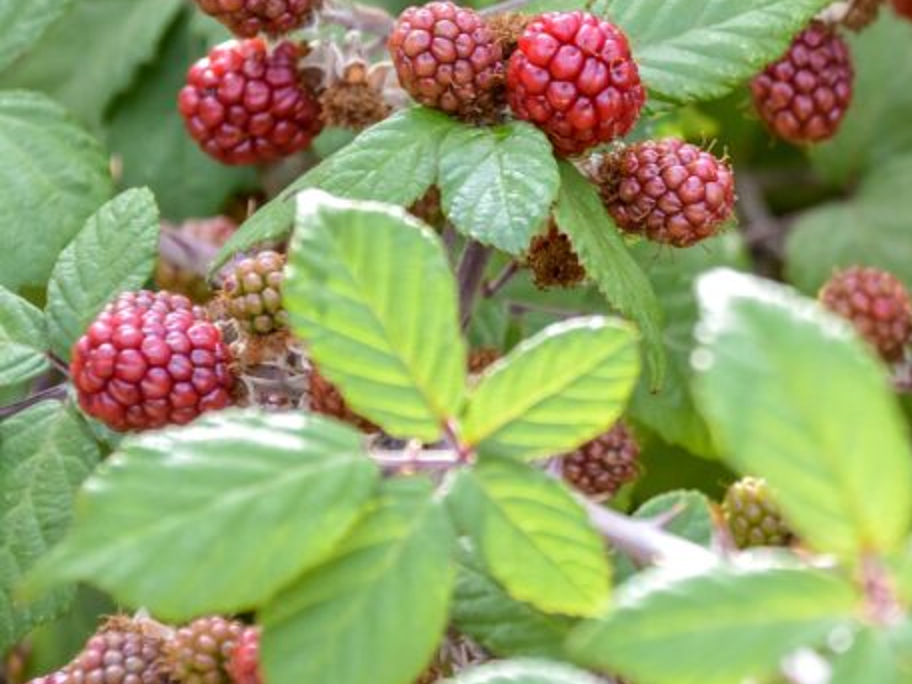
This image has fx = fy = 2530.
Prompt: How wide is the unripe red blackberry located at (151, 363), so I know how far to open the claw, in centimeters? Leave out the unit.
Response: 1.6

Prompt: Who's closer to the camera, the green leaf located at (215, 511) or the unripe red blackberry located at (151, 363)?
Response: green leaf

